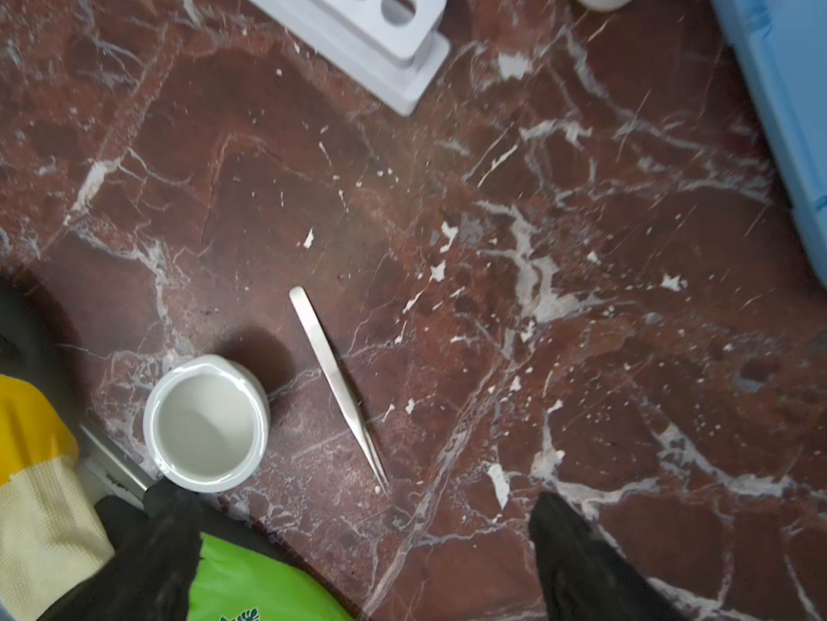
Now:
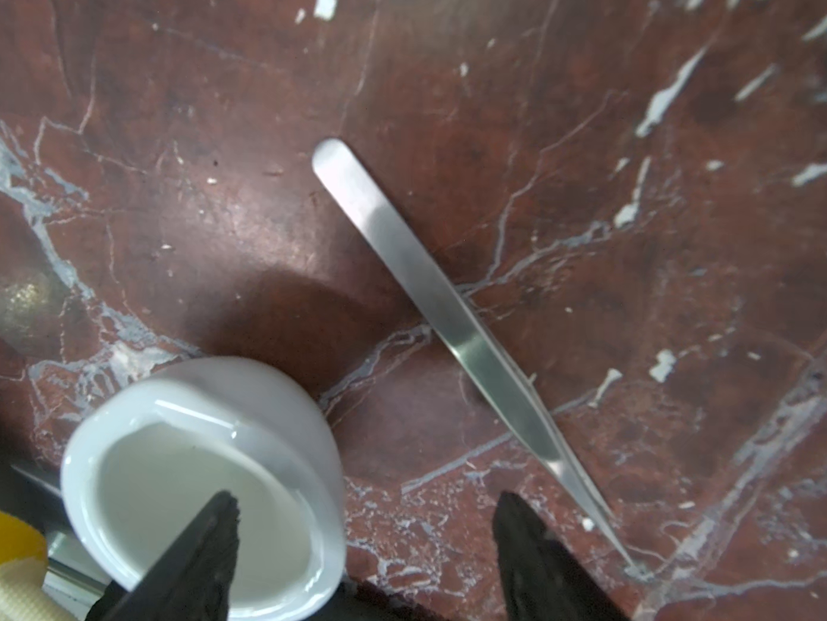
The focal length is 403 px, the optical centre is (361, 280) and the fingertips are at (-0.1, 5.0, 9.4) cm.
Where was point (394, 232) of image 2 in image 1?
[314, 327]
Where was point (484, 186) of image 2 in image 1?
[350, 317]
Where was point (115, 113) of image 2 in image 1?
[216, 254]
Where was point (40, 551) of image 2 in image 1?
[77, 457]
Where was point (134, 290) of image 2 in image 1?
[192, 325]
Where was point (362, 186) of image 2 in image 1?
[306, 306]
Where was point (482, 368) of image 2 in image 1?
[338, 391]
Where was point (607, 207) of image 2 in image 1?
[392, 335]
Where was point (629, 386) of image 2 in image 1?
[397, 413]
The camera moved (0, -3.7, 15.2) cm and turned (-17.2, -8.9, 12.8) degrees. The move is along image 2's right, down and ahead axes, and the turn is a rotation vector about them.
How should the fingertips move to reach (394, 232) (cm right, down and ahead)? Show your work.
Same point in image 1: (314, 327)
Lens distortion: small, but non-square pixels can throw off triangulation
Estimated depth ≈ 10.0 cm
Right of the camera = (x - centre x) × depth / focal length = (394 - 361) × 10.0 / 403 = 0.8 cm
Down from the camera = (y - centre y) × depth / focal length = (232 - 280) × 10.0 / 403 = -1.2 cm
Offset = (right, down, depth) - fingertips = (0.8, -1.2, 10.0) - (-0.1, 5.0, 9.4) = (0.9, -6.2, 0.6) cm
Would closing now pinch that exact spot? no
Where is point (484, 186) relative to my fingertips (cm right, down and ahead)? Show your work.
Same point in image 1: (350, 317)
Lens distortion: small
With the camera's turn undone = (350, 317) rotated by (17.2, 8.9, -12.8) degrees = (408, 190)
Disparity in x = 408 - 484 = -76 px
Pixels from centre = 408 - 361 = 47 px
Depth = (focal length × move right - pixels from centre × move ahead) / disparity = (403 × 0 - 47 × 15.2) / (-76) = (0 - 714.4) / (-76) = -714.4 / (-76) = 9.4 cm
Right of the camera = (x - centre x) × depth / focal length = (484 - 361) × 9.4 / 403 = 2.9 cm
Down from the camera = (y - centre y) × depth / focal length = (186 - 280) × 9.4 / 403 = -2.2 cm
Offset = (right, down, depth) - fingertips = (2.9, -2.2, 9.4) - (-0.1, 5.0, 9.4) = (3.0, -7.2, 0.0) cm
Would closing now pinch that exact spot? no
